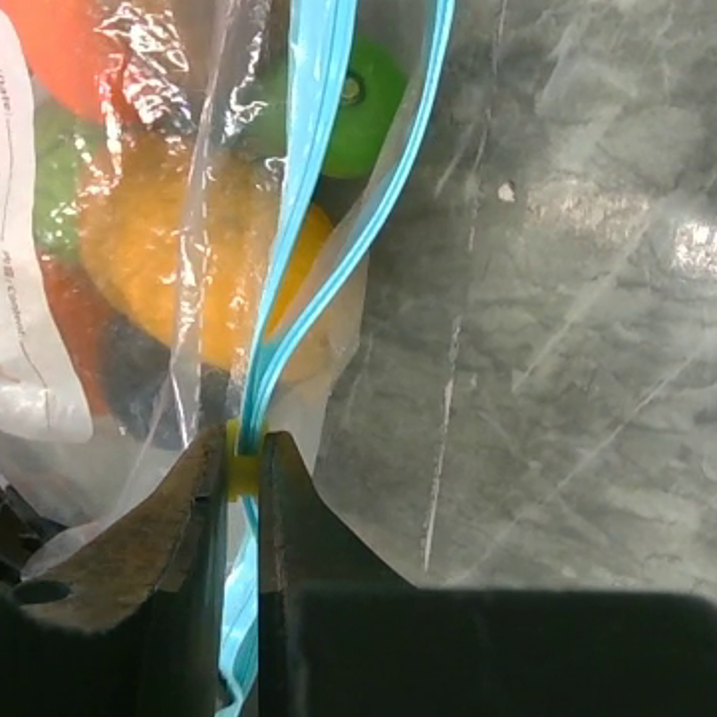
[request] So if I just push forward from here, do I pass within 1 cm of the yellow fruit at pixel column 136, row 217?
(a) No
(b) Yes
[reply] a
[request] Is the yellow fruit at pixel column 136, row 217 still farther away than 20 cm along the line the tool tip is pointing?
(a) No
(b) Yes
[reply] a
